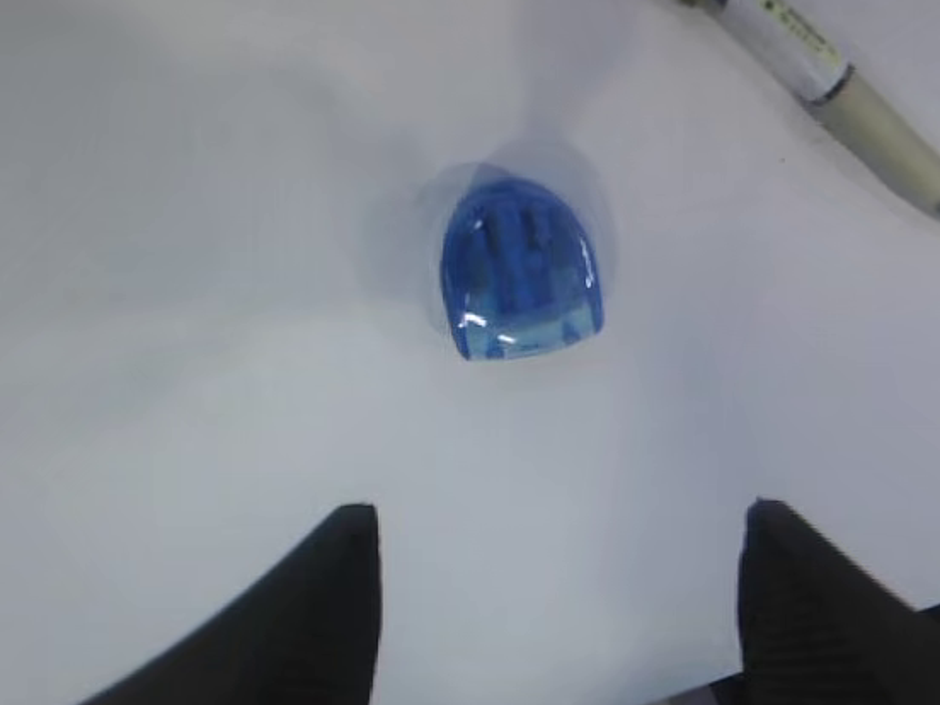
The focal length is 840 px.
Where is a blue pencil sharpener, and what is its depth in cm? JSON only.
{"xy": [520, 268], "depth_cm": 18.6}
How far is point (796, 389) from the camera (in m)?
0.222
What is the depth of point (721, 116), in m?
0.196
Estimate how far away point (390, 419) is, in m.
0.216
